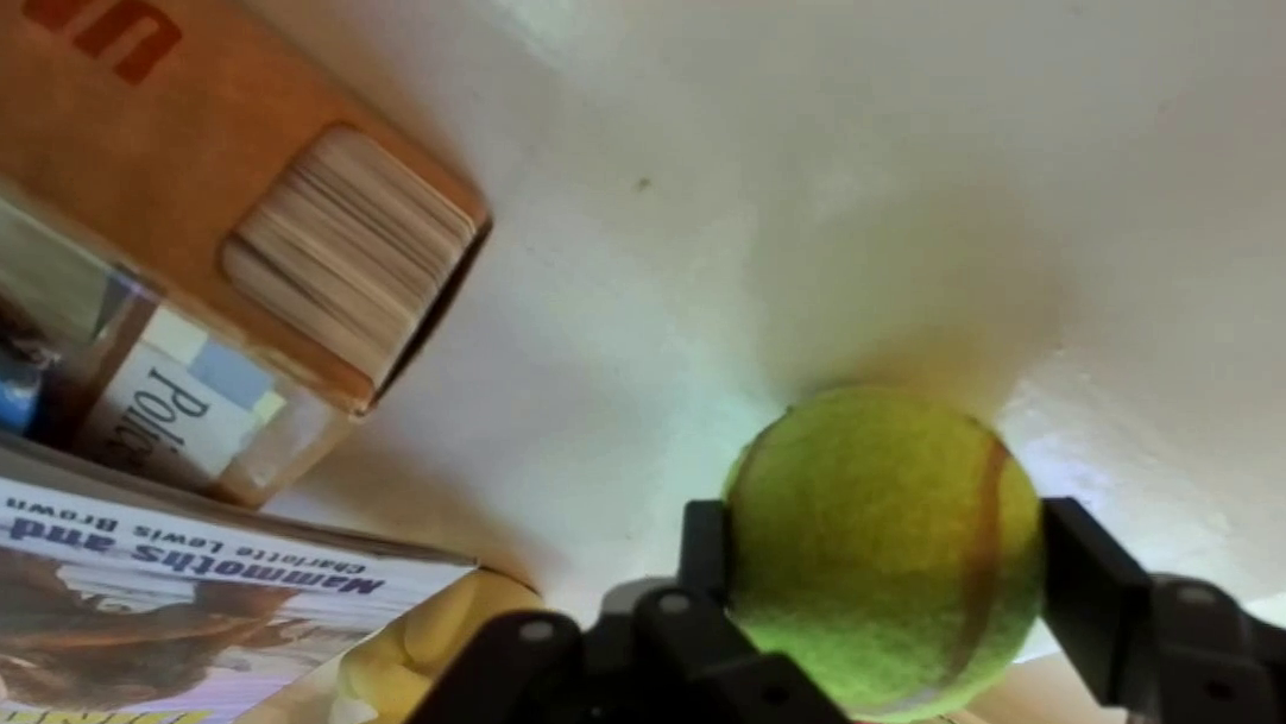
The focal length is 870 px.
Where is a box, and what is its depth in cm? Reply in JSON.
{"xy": [221, 239], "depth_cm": 12.6}
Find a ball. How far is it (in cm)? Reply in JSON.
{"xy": [881, 497], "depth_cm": 14.5}
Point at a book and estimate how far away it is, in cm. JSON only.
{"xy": [157, 602], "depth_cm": 18.6}
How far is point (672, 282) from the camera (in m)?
0.17
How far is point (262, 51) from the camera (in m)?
0.14
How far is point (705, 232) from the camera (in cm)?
16.1
